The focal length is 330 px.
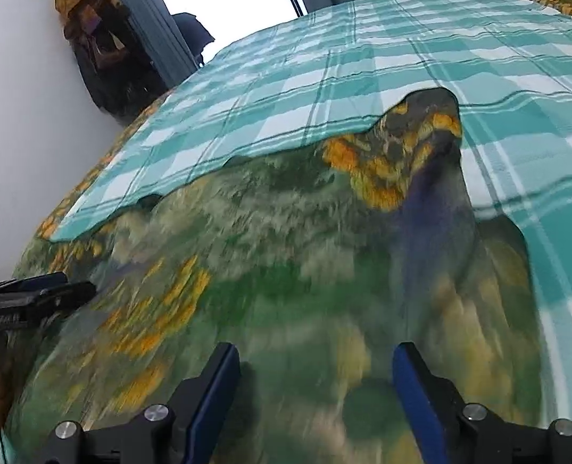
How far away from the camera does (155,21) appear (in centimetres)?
203.3

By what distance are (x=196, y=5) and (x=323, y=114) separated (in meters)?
3.086

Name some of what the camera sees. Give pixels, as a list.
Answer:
- garment (267, 277)

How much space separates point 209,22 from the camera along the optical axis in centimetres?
263.4

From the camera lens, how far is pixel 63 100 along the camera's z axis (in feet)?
6.008

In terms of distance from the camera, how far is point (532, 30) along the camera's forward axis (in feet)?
1.437

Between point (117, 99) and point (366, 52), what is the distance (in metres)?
2.211

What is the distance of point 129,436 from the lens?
2.39 inches

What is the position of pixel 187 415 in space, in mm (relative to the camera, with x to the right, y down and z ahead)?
(-26, 46, 72)

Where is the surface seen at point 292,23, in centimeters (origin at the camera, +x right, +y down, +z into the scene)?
(0.9, -94.7, 127.1)

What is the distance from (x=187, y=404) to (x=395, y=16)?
106.8cm

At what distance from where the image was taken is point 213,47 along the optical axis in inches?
107.69

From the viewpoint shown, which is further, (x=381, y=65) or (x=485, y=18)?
(x=485, y=18)

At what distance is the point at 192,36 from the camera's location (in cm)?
247.6

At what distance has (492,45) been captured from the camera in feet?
1.412

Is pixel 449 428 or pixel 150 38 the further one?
pixel 150 38

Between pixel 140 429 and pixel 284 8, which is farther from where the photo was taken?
pixel 284 8

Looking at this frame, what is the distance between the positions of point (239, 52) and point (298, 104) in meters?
0.908
